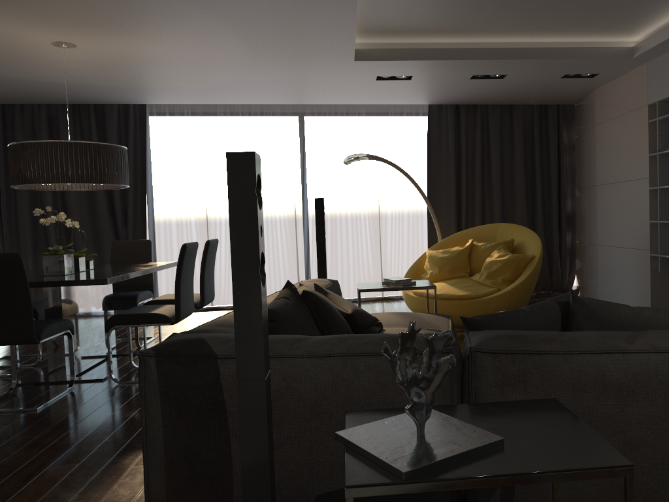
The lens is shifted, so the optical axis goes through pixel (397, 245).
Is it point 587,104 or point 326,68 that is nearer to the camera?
point 326,68

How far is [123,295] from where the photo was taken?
16.9 ft

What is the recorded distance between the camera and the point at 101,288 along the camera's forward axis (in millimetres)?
4729

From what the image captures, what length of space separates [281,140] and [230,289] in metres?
2.00

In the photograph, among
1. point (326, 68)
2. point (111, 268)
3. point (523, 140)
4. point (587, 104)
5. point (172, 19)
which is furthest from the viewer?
point (523, 140)

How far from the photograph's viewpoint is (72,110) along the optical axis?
672cm

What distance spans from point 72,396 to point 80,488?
156 centimetres

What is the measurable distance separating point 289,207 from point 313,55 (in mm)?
2845

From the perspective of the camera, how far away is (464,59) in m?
5.20

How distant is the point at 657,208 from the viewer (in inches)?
219

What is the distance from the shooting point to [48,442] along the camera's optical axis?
295cm

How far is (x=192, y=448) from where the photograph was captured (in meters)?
1.84

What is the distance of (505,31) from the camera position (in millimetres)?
5010

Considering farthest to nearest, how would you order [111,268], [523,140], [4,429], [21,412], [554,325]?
[523,140] > [111,268] > [21,412] > [4,429] > [554,325]

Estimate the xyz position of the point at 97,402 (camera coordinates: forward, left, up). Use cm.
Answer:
(360, 188, -99)

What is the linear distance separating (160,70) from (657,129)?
460 centimetres

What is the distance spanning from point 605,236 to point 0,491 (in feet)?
19.2

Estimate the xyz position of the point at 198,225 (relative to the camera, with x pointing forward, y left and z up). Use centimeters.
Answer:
(721, 250, 24)

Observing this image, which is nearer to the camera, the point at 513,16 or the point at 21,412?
the point at 21,412

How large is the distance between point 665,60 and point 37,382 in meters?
5.74

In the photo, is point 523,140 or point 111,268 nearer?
point 111,268

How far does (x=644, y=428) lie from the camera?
1712mm

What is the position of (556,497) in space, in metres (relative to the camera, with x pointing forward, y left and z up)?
(1.64, -0.45, -0.72)
